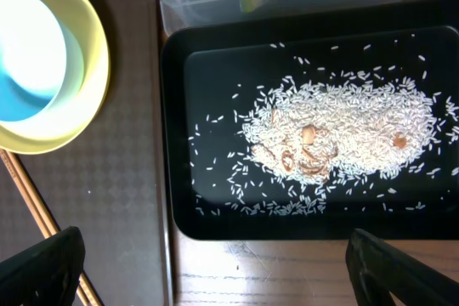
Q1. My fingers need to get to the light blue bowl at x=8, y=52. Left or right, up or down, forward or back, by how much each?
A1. left: 225 mm, then up: 46 mm, then forward: 245 mm

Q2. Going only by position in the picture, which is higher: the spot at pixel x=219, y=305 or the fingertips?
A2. the fingertips

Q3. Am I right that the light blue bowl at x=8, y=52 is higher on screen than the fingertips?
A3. yes

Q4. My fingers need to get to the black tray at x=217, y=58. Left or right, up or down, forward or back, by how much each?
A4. right: 4 mm, then up: 42 mm, then forward: 212 mm

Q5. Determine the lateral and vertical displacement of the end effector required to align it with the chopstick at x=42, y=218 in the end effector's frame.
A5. left: 196 mm, then down: 129 mm

